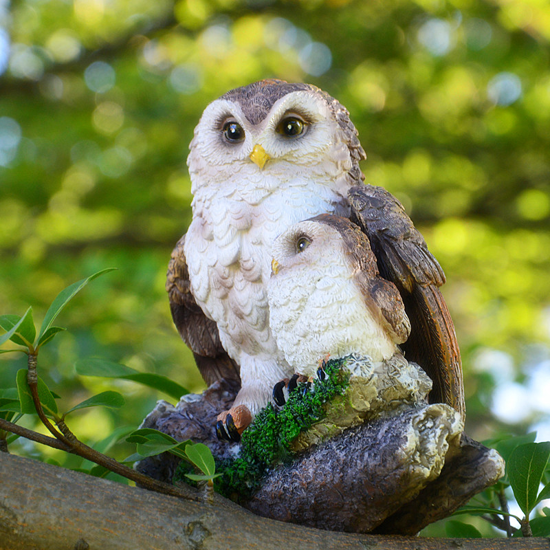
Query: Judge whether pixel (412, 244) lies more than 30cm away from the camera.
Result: yes
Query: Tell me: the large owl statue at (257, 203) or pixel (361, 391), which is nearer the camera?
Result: pixel (361, 391)
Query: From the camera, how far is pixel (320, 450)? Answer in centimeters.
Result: around 40.1cm
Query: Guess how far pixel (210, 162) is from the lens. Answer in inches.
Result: around 18.2in
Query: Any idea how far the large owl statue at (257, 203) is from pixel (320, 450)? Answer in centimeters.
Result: around 13.1cm
